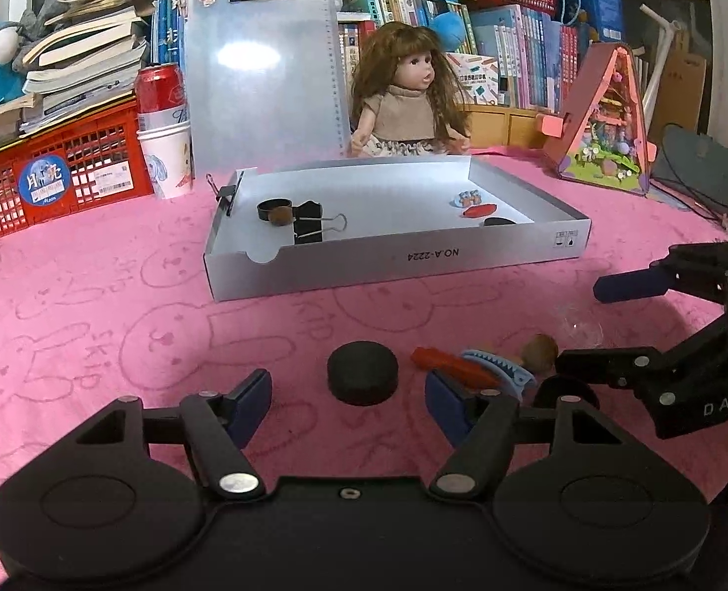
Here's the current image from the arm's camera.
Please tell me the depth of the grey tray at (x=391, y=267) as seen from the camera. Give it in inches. ~9.6 in.
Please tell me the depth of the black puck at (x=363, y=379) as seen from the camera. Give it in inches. ~6.4 in.
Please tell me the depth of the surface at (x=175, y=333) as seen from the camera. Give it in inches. ~8.0 in.
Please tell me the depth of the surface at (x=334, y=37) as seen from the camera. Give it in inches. ~17.4 in.
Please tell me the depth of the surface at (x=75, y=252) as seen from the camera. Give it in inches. ~12.0 in.
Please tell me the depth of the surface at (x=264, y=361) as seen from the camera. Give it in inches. ~7.3 in.
